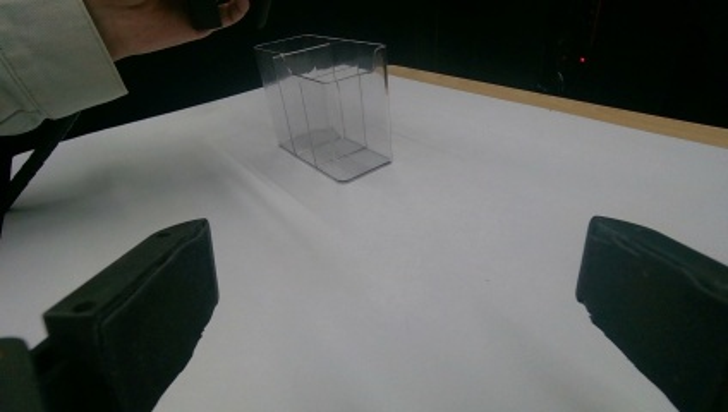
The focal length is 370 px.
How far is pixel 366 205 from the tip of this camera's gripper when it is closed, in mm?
179

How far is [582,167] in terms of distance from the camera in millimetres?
306

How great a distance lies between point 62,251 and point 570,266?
35.3 cm

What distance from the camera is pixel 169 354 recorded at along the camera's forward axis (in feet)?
0.230

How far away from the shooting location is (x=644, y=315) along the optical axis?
67 mm

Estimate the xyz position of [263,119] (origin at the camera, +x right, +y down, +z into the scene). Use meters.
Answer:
(-0.129, -0.114, 0.484)

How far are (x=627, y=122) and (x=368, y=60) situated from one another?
30.3 cm

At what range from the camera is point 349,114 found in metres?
0.294

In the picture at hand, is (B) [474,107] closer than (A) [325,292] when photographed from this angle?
No

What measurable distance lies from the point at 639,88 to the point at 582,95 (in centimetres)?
29.2

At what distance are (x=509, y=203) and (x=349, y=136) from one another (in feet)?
0.440

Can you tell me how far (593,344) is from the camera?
6.85 inches

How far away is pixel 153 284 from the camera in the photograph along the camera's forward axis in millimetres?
66

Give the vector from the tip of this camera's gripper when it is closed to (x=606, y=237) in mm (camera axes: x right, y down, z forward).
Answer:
(40, -2, -38)

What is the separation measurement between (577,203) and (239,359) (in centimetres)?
24.3

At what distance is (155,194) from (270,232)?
5.58 inches

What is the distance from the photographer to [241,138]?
0.434m

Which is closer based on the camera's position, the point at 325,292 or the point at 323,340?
the point at 323,340

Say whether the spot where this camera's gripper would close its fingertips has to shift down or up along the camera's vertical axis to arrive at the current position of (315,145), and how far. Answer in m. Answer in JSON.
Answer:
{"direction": "up", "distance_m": 0.063}

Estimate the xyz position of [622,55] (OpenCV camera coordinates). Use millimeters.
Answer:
(1099, -640, 1561)

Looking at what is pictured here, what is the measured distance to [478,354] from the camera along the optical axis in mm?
176

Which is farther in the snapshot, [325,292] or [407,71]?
[407,71]

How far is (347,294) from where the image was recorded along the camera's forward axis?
21.6cm

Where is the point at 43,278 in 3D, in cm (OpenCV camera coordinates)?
(-21.9, 4.9, 25.4)

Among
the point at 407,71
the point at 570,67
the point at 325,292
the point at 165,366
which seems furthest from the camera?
the point at 570,67

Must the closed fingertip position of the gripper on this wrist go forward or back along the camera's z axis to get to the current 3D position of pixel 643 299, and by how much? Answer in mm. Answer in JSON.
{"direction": "back", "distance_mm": 45}

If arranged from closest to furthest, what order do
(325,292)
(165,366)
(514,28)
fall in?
1. (165,366)
2. (325,292)
3. (514,28)
